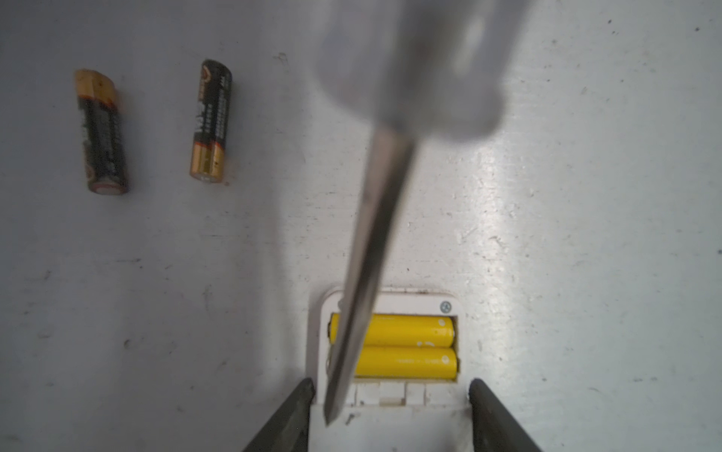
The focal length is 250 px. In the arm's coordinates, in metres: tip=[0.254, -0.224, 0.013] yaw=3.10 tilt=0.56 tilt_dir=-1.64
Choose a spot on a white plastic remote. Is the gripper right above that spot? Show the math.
White plastic remote: at (390, 394)
Going straight down, the gripper lands at: (386, 393)
Error right in the picture ≈ 0.001 m
Error up in the picture ≈ 0.004 m
Picture right, in the arm's axes = (cos(yaw), sin(yaw)) = (cos(3.10), sin(3.10)) = (-0.999, 0.042)
Picture up, in the arm's axes = (-sin(yaw), cos(yaw)) = (-0.042, -0.999)
Move = error right × picture right + error up × picture up = 0.001 × (-0.999, 0.042) + 0.004 × (-0.042, -0.999) = (-0.001, -0.004) m
New position = tip + move = (0.254, -0.224) + (-0.001, -0.004) = (0.253, -0.228) m
Length of the move = √((-0.001)² + (-0.004)²) = 0.004 m
Lined up (within 0.02 m)? 0.004 < 0.02, so yes
